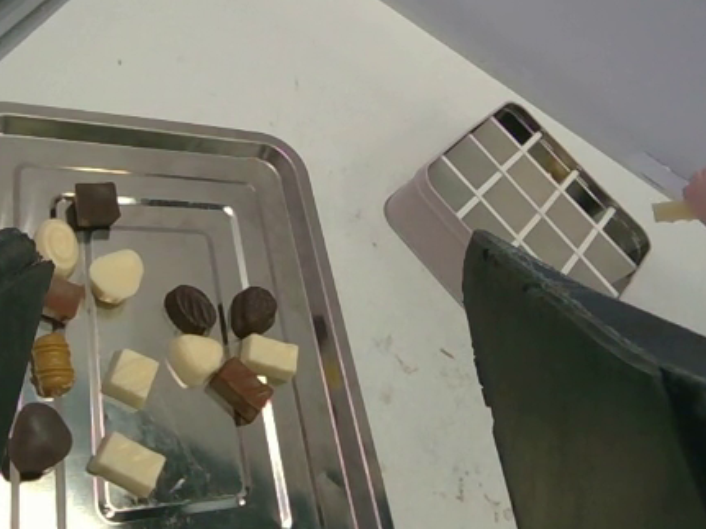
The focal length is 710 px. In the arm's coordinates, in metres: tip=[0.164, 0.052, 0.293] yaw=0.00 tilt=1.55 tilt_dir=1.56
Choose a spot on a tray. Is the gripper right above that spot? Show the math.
Tray: at (271, 480)
Where the gripper would land: (19, 510)
Offset right in the picture ≈ 0.139 m
Offset up in the picture ≈ 0.031 m
Picture right, in the arm's axes = (cos(yaw), sin(yaw)) = (cos(0.00), sin(0.00)) = (1.000, 0.000)
Picture up, in the arm's axes = (-sin(yaw), cos(yaw)) = (0.000, 1.000)
Move = offset right × picture right + offset up × picture up = 0.139 × (1.000, 0.000) + 0.031 × (0.000, 1.000) = (0.139, 0.031) m
Goal = tip + move = (0.164, 0.052) + (0.139, 0.031) = (0.303, 0.083) m
Distance to move = √(0.139² + 0.031²) = 0.142 m
Lined up (within 0.02 m)? 0.142 ≥ 0.02, so no
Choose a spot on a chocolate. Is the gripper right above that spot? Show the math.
Chocolate: at (189, 307)
Where the gripper would land: (19, 510)
Offset right in the picture ≈ 0.075 m
Offset up in the picture ≈ 0.123 m
Picture right, in the arm's axes = (cos(yaw), sin(yaw)) = (cos(0.00), sin(0.00)) = (1.000, 0.000)
Picture up, in the arm's axes = (-sin(yaw), cos(yaw)) = (0.000, 1.000)
Move = offset right × picture right + offset up × picture up = 0.075 × (1.000, 0.000) + 0.123 × (0.000, 1.000) = (0.075, 0.123) m
Goal = tip + move = (0.164, 0.052) + (0.075, 0.123) = (0.239, 0.175) m
Distance to move = √(0.075² + 0.123²) = 0.144 m
Lined up (within 0.02 m)? 0.144 ≥ 0.02, so no
